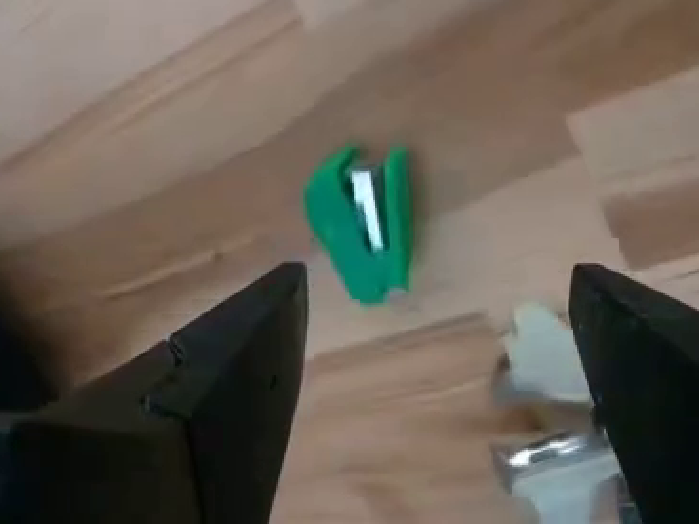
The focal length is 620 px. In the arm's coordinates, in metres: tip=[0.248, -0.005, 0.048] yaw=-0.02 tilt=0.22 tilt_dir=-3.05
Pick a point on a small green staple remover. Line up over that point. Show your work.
Small green staple remover: at (362, 223)
Spot straight below the gripper: (465, 189)
Gap right in the picture ≈ -0.024 m
Gap up in the picture ≈ -0.005 m
Picture right, in the arm's axes = (cos(yaw), sin(yaw)) = (cos(-0.02), sin(-0.02)) = (1.000, -0.020)
Picture up, in the arm's axes = (-sin(yaw), cos(yaw)) = (0.020, 1.000)
Move = gap right × picture right + gap up × picture up = -0.024 × (1.000, -0.020) + (-0.005) × (0.020, 1.000) = (-0.024, -0.005) m
Goal = tip + move = (0.248, -0.005) + (-0.024, -0.005) = (0.224, -0.010) m
Length of the move = √((-0.024)² + (-0.005)²) = 0.025 m
Lined up before the move (within 0.02 m)? 0.025 ≥ 0.02, so no
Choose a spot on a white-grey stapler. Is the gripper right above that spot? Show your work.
White-grey stapler: at (549, 395)
Spot straight below the gripper: (465, 189)
Gap right in the picture ≈ 0.027 m
Gap up in the picture ≈ -0.063 m
Picture right, in the arm's axes = (cos(yaw), sin(yaw)) = (cos(-0.02), sin(-0.02)) = (1.000, -0.020)
Picture up, in the arm's axes = (-sin(yaw), cos(yaw)) = (0.020, 1.000)
Move = gap right × picture right + gap up × picture up = 0.027 × (1.000, -0.020) + (-0.063) × (0.020, 1.000) = (0.026, -0.064) m
Goal = tip + move = (0.248, -0.005) + (0.026, -0.064) = (0.274, -0.069) m
Length of the move = √(0.026² + (-0.064)²) = 0.069 m
Lined up (within 0.02 m)? 0.069 ≥ 0.02, so no
